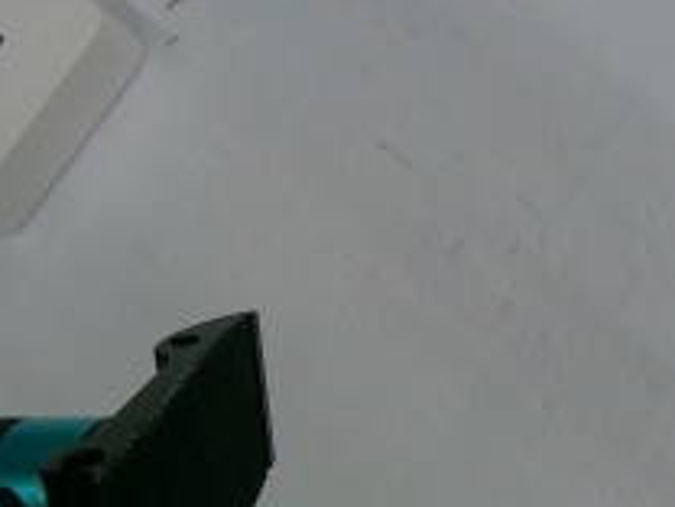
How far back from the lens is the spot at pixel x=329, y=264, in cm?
25.0
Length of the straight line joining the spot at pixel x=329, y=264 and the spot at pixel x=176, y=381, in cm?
17.0
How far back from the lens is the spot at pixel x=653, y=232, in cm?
23.0
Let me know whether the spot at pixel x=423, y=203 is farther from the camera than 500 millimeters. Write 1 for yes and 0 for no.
0
